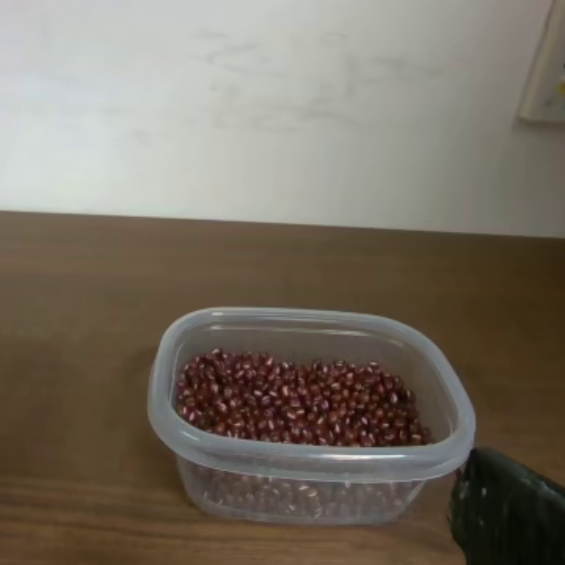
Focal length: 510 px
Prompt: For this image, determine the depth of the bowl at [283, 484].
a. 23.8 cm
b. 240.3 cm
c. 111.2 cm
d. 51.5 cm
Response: a.

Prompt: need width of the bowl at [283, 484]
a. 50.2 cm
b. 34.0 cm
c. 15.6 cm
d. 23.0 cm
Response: c.

